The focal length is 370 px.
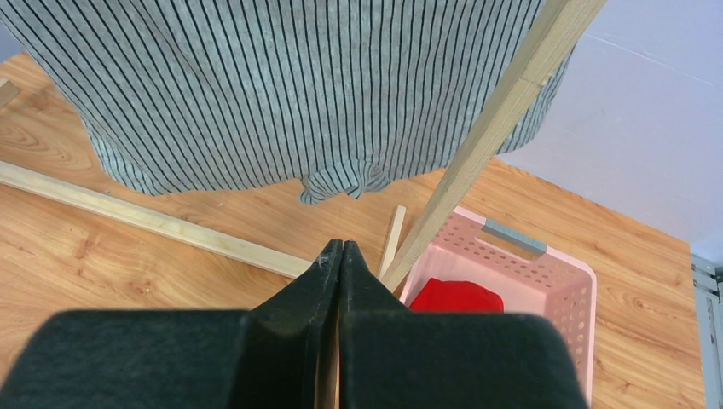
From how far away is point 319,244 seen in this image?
1.601 feet

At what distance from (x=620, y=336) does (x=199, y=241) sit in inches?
21.96

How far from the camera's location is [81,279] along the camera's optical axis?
0.42 meters

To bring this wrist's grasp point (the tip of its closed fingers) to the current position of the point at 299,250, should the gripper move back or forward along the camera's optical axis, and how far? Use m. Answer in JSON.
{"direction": "forward", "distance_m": 0.330}

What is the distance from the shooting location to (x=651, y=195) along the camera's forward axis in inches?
21.63

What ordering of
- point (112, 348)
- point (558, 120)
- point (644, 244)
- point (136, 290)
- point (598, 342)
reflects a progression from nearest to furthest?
point (112, 348)
point (136, 290)
point (598, 342)
point (558, 120)
point (644, 244)

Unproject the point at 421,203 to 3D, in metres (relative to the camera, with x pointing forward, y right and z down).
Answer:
(0.548, 0.095, 0.001)

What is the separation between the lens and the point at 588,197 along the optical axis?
60.1 cm

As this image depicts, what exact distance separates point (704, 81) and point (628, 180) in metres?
0.17

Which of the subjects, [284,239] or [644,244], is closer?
[284,239]

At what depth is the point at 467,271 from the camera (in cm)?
50.0

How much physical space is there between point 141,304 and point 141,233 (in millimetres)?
94

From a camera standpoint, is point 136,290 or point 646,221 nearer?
point 136,290

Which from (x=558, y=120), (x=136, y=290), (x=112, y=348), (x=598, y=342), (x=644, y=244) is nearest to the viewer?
(x=112, y=348)

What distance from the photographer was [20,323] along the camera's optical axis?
385 mm

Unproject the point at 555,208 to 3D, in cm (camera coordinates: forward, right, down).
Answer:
(58.4, 31.6, 1.0)

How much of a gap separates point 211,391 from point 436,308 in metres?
0.43

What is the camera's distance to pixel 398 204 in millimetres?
540

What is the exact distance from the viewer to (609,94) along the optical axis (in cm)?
46.3

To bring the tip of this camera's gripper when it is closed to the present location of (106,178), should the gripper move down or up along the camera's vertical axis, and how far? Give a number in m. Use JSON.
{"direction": "up", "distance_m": 0.051}

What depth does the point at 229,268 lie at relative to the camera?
45.2 cm

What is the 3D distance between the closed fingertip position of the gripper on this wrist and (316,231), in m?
0.35

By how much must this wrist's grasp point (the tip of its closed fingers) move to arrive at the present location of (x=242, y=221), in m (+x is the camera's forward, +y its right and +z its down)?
(0.338, -0.148, 0.007)

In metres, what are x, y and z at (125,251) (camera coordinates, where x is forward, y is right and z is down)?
(0.442, -0.282, 0.060)

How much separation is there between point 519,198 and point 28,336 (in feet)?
2.14

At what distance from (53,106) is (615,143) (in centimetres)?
81.1
